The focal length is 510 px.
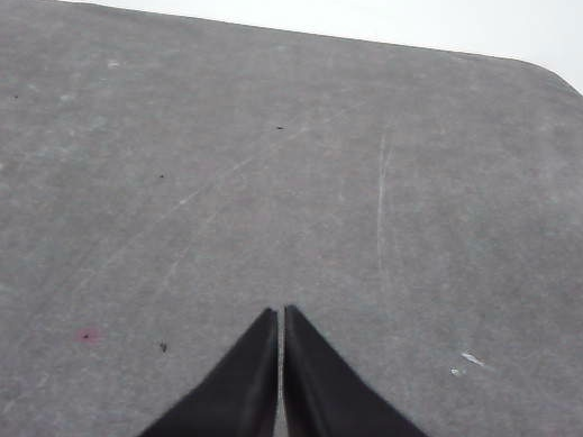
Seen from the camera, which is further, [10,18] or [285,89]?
[10,18]

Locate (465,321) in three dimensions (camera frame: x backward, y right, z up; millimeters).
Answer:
(-290, 97, -58)

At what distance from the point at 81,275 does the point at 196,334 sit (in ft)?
0.241

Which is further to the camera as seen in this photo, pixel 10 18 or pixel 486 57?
pixel 486 57

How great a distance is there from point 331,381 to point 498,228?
1.031 ft

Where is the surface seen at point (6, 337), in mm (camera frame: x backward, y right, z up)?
(-237, -133, -56)

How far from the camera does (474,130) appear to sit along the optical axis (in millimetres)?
500

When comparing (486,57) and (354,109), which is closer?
(354,109)

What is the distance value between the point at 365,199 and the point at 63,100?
0.886ft

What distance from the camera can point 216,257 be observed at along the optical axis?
0.301 meters

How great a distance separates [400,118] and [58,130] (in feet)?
1.015

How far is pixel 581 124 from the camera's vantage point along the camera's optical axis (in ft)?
1.814

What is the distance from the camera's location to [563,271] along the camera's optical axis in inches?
13.39

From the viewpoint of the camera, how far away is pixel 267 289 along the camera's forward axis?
287 millimetres

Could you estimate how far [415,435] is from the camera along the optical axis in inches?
2.90

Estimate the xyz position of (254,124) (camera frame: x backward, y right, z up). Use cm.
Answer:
(-44.7, -3.3, 8.4)

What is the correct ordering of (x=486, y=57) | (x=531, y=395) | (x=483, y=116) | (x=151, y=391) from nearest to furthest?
(x=151, y=391) < (x=531, y=395) < (x=483, y=116) < (x=486, y=57)

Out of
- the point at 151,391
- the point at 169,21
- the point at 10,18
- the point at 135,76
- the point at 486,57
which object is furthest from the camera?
the point at 486,57

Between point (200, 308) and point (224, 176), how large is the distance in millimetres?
129

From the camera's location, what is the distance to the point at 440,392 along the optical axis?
25.0 centimetres

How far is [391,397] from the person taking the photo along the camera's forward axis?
243mm

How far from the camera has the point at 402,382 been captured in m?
0.251

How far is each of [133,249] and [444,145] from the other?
0.299 m
